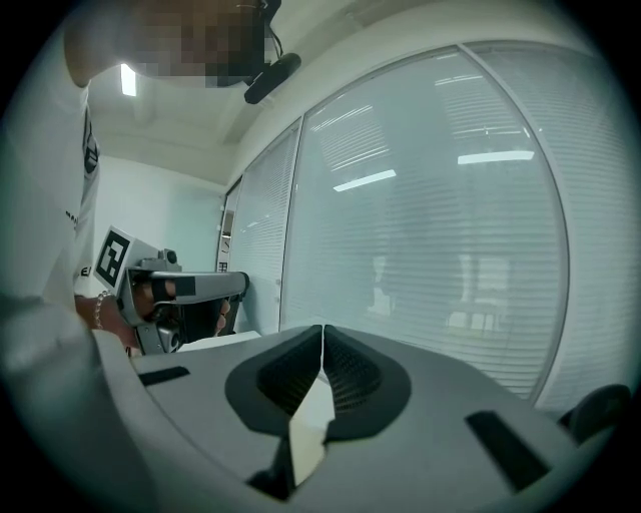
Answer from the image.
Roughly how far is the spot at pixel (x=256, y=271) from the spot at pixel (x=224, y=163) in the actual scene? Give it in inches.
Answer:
Looks like 92.5 in.
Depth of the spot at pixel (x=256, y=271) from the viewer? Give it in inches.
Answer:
It's roughly 38.7 in from the lens.
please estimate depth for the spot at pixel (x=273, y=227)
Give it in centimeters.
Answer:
Around 88.2 cm.
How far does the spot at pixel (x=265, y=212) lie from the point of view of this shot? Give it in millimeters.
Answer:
Close to 984 mm.
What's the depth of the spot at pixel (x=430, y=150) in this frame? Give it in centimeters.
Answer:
It's 35.9 cm away.
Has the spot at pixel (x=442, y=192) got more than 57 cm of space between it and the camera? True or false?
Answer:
False.
